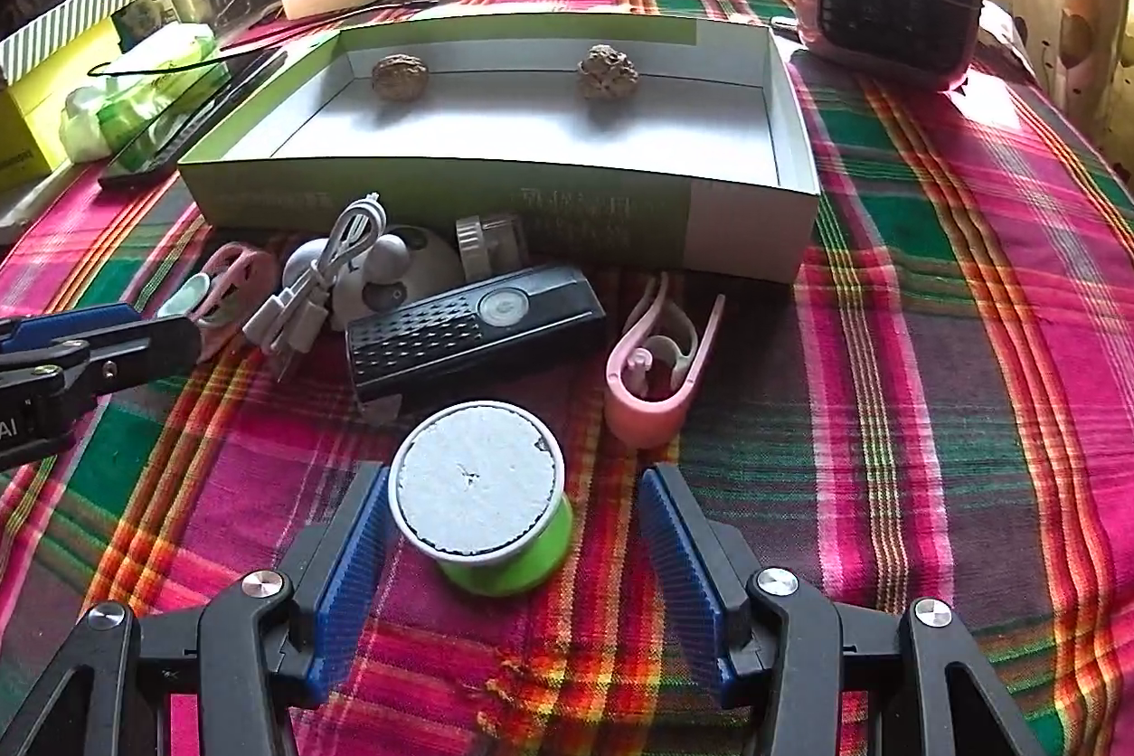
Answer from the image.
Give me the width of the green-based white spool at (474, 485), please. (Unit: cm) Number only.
3.2

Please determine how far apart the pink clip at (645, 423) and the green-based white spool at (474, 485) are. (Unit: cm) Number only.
4.5

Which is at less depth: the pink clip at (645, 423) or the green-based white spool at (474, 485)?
green-based white spool

